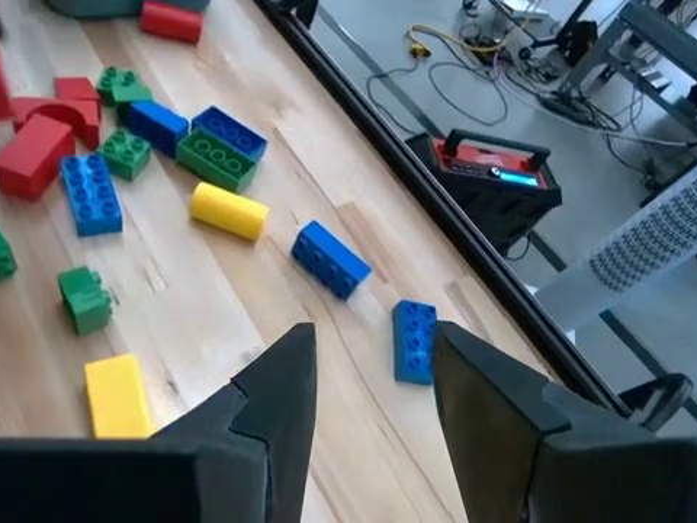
Question: Order the spot at pixel (341, 478) and the spot at pixel (336, 86) by distance to the camera: which is closest? Use a full sentence.
Answer: Between the spot at pixel (336, 86) and the spot at pixel (341, 478), the nearer to the camera turns out to be the spot at pixel (341, 478).

Question: How far does the spot at pixel (366, 496) lie from the point of view of this shot? Use a full sentence.
Answer: Relative to the camera, the spot at pixel (366, 496) sits at a depth of 316 mm.

Question: ok so the spot at pixel (54, 240) and the spot at pixel (487, 230), which one is further away from the camera in this shot
Use a full sentence.
Answer: Out of the spot at pixel (54, 240) and the spot at pixel (487, 230), the one further from the camera is the spot at pixel (487, 230).

Question: how far is the spot at pixel (15, 257) from the spot at pixel (54, 240) in real life
Use a full sentence.
Answer: A straight line from the spot at pixel (54, 240) to the spot at pixel (15, 257) would be 28 mm long.

Question: How much distance separates the camera from the spot at pixel (55, 95)? Use a full sentence.
Answer: Along the camera's viewing axis, the spot at pixel (55, 95) is 403 mm out.

Question: Please verify whether the lens is less than 500 mm from the spot at pixel (15, 257).
Answer: yep

Question: What is the direct line distance between the spot at pixel (336, 86) and the spot at pixel (366, 496)? Use a full sentence.
Answer: A straight line from the spot at pixel (336, 86) to the spot at pixel (366, 496) would be 432 mm long.

